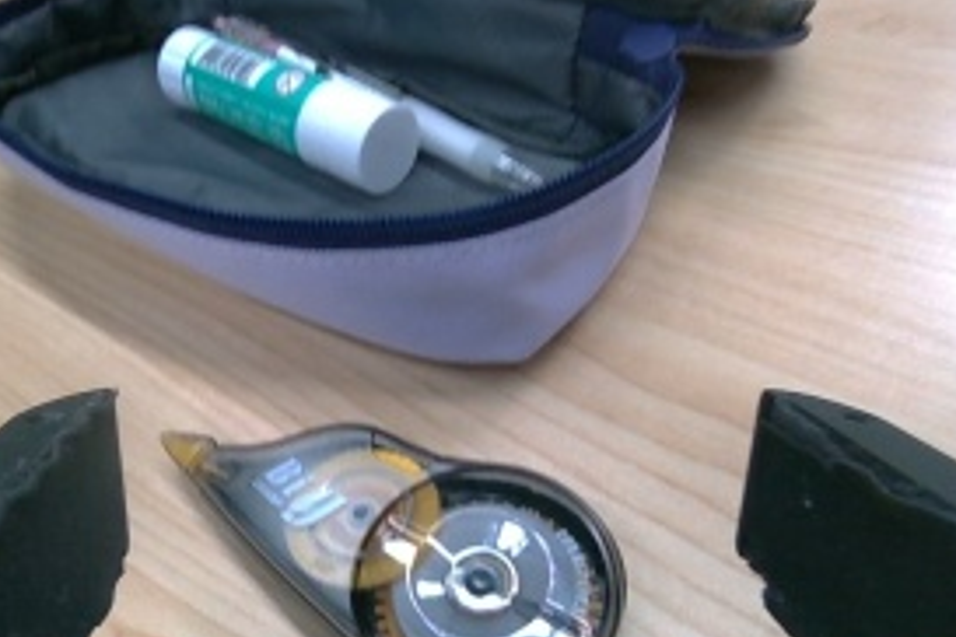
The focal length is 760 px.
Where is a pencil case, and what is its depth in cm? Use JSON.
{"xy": [446, 267], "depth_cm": 15.3}
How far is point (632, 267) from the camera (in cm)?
19.5
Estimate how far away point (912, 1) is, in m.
0.25
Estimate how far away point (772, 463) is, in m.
0.09
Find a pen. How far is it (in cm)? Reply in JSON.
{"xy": [456, 141], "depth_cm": 21.6}
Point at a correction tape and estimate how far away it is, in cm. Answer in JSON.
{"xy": [446, 554], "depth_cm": 14.0}
